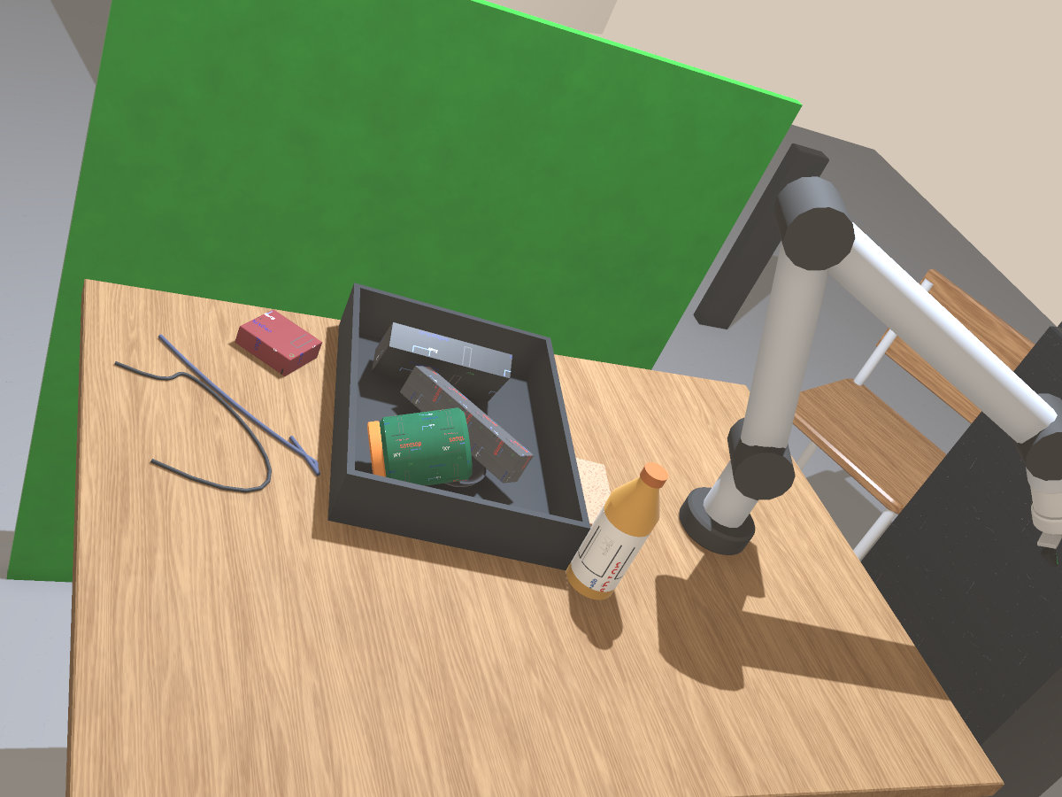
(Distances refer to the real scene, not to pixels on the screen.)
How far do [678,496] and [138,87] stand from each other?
3.158 feet

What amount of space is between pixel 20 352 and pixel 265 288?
3.537 feet

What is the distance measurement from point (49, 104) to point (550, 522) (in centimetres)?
293.6

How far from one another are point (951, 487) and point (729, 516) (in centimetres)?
106.0

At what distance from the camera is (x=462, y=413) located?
4.281ft

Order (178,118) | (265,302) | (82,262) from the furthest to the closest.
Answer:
1. (265,302)
2. (82,262)
3. (178,118)

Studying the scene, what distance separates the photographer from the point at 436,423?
4.215 ft

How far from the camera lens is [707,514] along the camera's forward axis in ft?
4.90

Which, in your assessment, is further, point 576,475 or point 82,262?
point 82,262

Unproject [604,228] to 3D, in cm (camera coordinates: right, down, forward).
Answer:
(13.0, -30.2, 193.8)

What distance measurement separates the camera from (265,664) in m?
1.06

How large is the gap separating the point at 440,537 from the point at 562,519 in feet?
0.48

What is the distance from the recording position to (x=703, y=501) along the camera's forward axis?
4.971 ft

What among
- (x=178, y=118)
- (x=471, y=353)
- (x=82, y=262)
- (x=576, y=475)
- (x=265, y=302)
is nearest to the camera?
(x=576, y=475)

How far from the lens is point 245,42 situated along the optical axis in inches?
60.95

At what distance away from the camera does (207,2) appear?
4.916 feet

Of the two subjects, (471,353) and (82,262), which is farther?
(82,262)

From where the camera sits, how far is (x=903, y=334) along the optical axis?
1.32 m

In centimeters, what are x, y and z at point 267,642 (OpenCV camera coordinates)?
(-26.2, 24.3, 108.7)

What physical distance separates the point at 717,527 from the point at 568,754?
0.46 meters

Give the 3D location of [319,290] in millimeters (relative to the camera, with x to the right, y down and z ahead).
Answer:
(-360, -184, 1856)

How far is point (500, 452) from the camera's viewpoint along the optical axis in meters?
1.37

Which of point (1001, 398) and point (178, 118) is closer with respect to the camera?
point (1001, 398)
